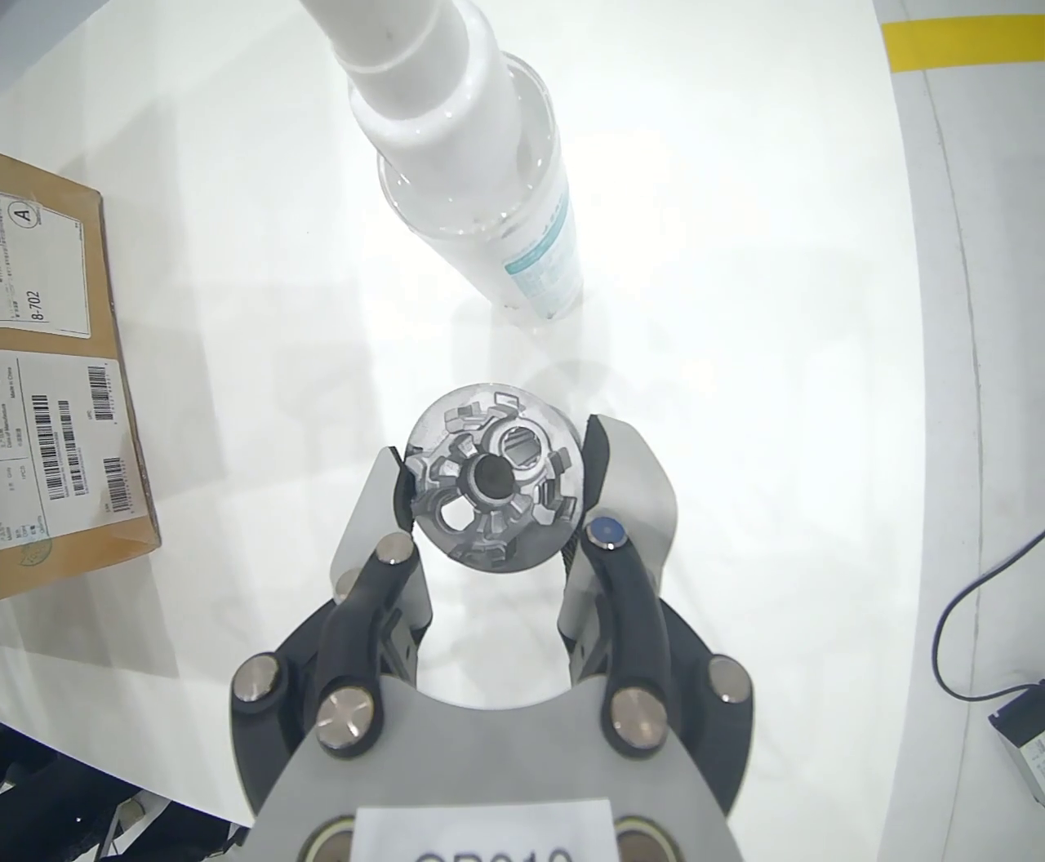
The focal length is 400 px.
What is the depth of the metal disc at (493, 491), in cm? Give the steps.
Physical size ≈ 5.4 cm
Endpoints: (493, 384), (493, 571)
Size in the image = 571 - 384 = 187 px
Distance from the camera = focal length × physical size / size in the image = 400 × 5.4 / 187 = 11.6 cm
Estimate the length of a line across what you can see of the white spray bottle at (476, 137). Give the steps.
Physical size ≈ 3.8 cm
Endpoints: (381, 179), (551, 106)
Size in the image = √((551 - 381)² + (179 - 106)²) = 185 px
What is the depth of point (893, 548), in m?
0.148
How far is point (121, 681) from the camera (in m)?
0.276
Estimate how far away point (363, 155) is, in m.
0.183
